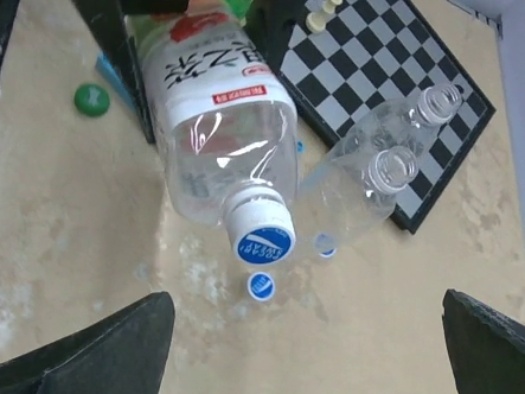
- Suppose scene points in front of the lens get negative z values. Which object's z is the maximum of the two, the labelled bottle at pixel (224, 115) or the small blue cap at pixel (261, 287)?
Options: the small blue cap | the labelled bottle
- the labelled bottle
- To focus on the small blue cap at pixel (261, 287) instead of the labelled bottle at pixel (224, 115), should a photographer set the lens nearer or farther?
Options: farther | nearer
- farther
